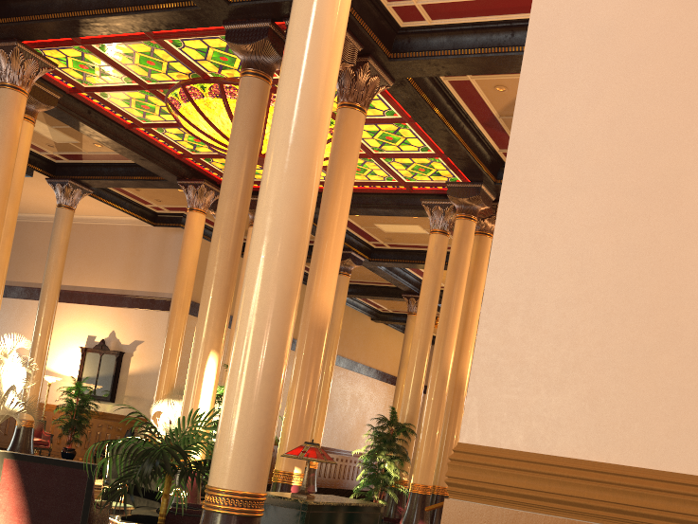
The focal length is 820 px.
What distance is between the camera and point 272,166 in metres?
5.33

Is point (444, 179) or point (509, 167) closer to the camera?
point (509, 167)

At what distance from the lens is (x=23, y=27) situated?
38.8ft

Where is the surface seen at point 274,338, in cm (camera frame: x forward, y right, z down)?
(508, -45, 46)

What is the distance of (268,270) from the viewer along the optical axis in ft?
16.9

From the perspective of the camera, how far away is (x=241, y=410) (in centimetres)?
496

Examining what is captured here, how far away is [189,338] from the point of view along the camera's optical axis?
21.0 metres

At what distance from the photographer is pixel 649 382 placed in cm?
258

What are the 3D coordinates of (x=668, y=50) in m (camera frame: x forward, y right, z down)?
(2.88, 1.07, -0.71)

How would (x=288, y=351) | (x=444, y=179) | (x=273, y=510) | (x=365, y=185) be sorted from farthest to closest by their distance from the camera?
(x=365, y=185), (x=444, y=179), (x=273, y=510), (x=288, y=351)

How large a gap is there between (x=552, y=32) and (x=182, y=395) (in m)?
13.8

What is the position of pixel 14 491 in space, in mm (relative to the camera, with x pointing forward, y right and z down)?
(5637, -2222, 1534)

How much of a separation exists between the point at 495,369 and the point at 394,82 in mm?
8523

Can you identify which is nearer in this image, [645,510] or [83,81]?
[645,510]

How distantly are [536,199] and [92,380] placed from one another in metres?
20.3

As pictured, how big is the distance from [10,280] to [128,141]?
10298 millimetres

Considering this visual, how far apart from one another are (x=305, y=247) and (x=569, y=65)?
8.38ft

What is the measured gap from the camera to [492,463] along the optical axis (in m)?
2.73

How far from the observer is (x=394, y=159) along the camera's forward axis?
1443 cm

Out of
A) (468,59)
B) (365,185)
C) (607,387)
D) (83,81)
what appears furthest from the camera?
(365,185)

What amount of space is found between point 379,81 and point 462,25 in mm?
1293

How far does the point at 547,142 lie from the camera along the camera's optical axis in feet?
9.85

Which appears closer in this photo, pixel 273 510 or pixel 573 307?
pixel 573 307
